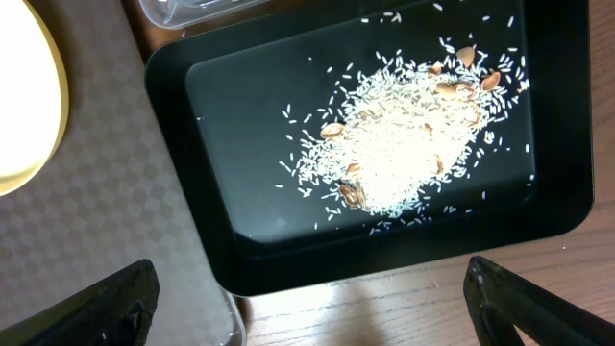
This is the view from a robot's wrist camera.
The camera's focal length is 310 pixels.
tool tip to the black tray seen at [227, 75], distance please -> Roughly 18.5 centimeters
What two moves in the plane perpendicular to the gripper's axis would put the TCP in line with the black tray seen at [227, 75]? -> 5.9 centimeters left / 4.0 centimeters up
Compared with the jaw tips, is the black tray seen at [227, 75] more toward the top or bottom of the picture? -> Top
